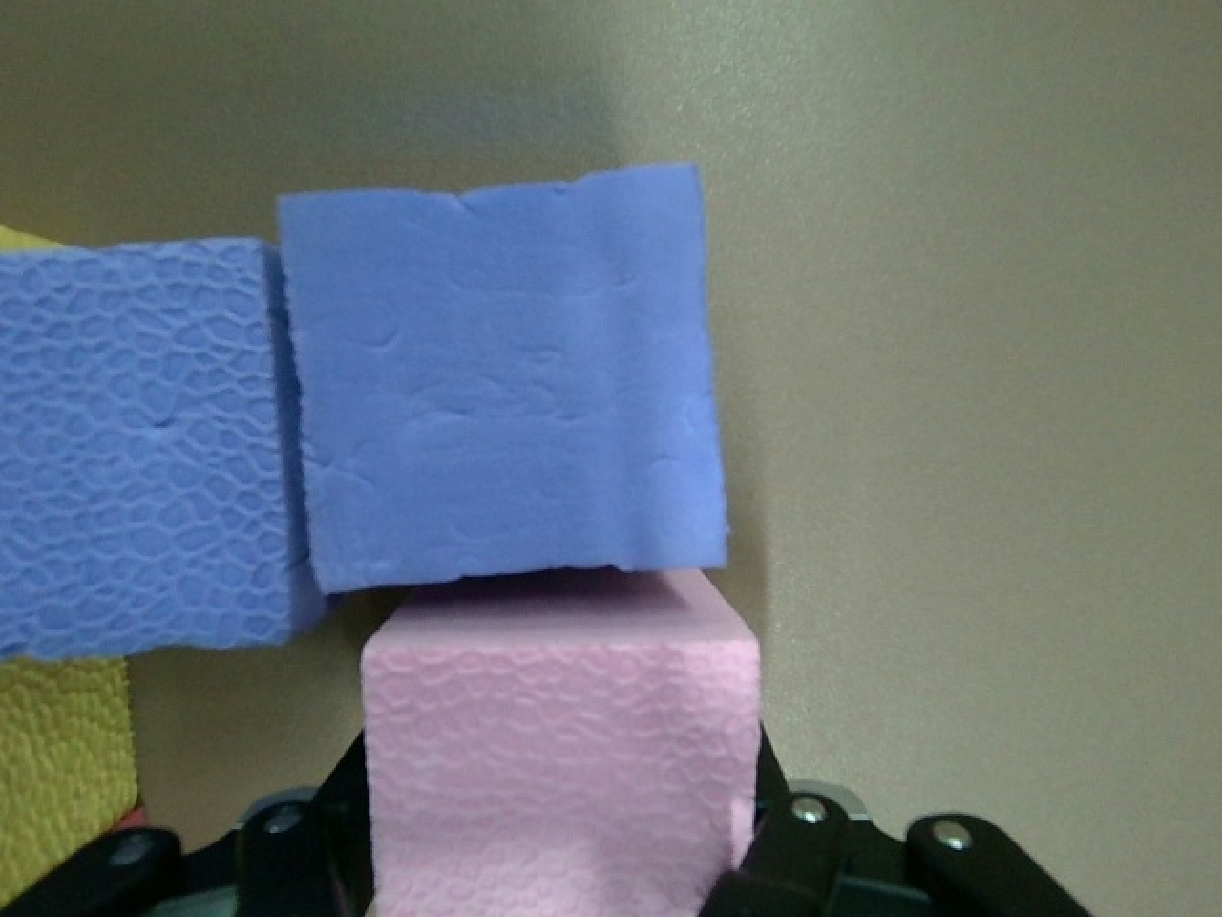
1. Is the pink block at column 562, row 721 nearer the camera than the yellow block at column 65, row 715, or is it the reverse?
The pink block is closest.
